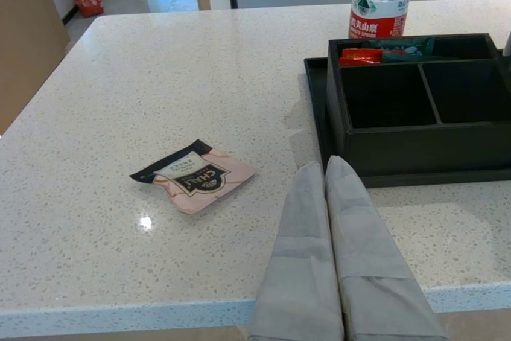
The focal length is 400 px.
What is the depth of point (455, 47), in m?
0.397
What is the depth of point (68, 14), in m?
2.954
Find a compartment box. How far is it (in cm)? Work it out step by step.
Pixel: (428, 116)
Edges: (427, 61), (432, 171)
Span in the image = √((432 - 427)² + (171 - 61)²) = 110 px
Physical span ≈ 10.7 cm
Distance = focal length × physical span / span in the image = 400 × 10.7 / 110 = 38.9 cm
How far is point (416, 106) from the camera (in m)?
0.380
